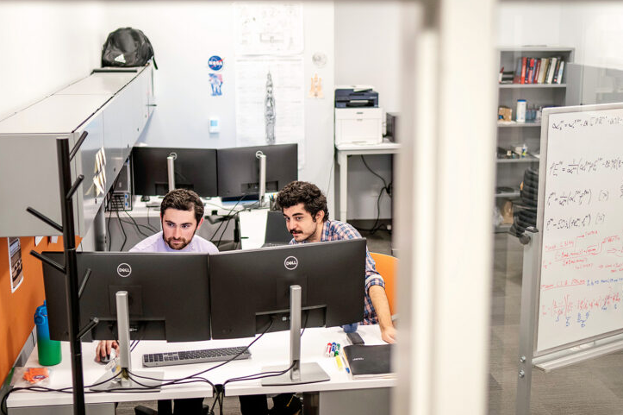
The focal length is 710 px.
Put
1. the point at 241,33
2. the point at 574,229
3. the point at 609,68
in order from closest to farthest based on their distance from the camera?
the point at 574,229, the point at 609,68, the point at 241,33

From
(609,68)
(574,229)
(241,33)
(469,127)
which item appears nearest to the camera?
(469,127)

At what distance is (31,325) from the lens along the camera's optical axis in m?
3.49

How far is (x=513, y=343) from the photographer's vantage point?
12.3 ft

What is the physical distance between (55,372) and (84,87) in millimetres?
2060

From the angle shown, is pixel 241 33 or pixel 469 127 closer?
pixel 469 127

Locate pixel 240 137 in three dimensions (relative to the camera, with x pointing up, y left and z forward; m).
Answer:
(0.67, 0.68, 6.85)

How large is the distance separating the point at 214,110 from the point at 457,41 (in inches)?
242

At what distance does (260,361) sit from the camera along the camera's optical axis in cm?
313

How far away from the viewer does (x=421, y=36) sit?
0.80 m

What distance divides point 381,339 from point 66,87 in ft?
8.56

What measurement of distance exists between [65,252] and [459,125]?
1.97 metres

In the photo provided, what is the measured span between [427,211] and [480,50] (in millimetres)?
194

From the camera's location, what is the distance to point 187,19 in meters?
6.57

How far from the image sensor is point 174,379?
2991mm

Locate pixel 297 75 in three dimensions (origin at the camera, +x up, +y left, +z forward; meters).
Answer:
(1.26, 0.13, 6.75)

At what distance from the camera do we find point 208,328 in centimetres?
293

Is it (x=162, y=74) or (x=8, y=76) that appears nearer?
(x=8, y=76)

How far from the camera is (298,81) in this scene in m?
6.76

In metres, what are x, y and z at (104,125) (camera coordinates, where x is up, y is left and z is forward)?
(0.41, 1.04, 3.61)

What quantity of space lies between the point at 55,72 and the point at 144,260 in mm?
2016

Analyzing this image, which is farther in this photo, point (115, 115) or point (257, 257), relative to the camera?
point (115, 115)

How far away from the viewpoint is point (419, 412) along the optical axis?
875 millimetres
